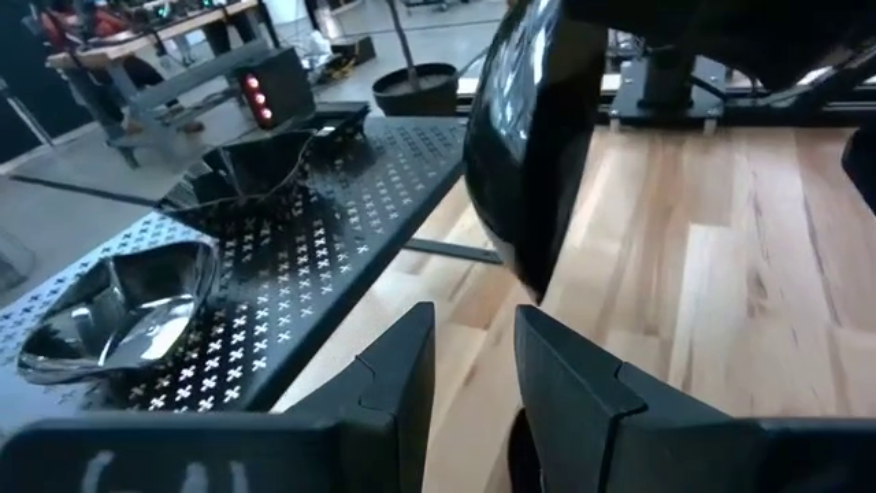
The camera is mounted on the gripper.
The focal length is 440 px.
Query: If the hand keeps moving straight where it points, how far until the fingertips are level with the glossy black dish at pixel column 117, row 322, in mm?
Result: 88 mm
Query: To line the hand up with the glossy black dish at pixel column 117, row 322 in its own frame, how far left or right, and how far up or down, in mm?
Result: 165 mm left, 48 mm down
